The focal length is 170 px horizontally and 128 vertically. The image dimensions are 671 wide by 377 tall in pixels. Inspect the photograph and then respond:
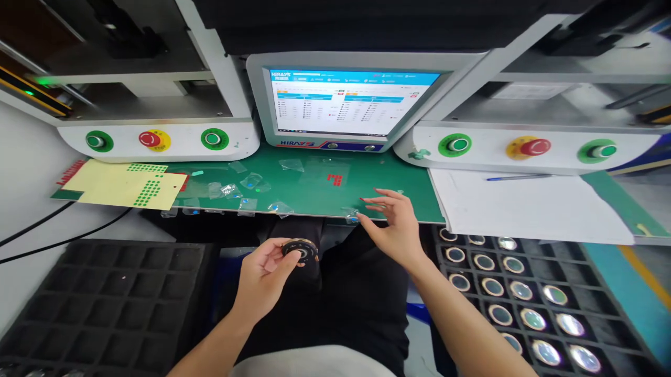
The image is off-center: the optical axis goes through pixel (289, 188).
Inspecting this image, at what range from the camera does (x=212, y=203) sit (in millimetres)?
350

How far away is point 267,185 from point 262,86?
22.5 cm

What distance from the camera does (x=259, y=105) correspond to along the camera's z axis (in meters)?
0.28

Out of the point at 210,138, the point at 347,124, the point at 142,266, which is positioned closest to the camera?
the point at 347,124

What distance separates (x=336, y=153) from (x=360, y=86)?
0.606 feet

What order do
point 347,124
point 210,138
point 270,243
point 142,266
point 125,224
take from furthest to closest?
point 125,224
point 142,266
point 210,138
point 347,124
point 270,243

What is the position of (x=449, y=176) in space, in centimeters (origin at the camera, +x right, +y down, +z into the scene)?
(34.7, -3.5, 36.3)

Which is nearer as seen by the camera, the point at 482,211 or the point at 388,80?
the point at 388,80

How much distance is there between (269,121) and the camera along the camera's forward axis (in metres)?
0.32

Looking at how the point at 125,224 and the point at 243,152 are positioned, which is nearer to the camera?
the point at 243,152

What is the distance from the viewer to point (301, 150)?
0.41 metres

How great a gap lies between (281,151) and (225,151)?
131mm

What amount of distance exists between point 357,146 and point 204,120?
0.33 m

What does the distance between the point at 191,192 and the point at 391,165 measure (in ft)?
1.50

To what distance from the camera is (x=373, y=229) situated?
0.832 ft

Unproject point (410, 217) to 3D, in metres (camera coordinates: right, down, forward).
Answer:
(0.169, 0.053, 0.233)

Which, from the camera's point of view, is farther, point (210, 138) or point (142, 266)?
point (142, 266)

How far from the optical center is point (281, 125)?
33.5cm

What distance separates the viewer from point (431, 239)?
0.46 metres

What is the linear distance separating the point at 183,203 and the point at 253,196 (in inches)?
5.88

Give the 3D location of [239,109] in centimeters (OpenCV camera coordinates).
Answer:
(-9.1, -19.4, 30.8)

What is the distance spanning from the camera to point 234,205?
0.35 meters

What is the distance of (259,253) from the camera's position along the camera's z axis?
0.21 meters
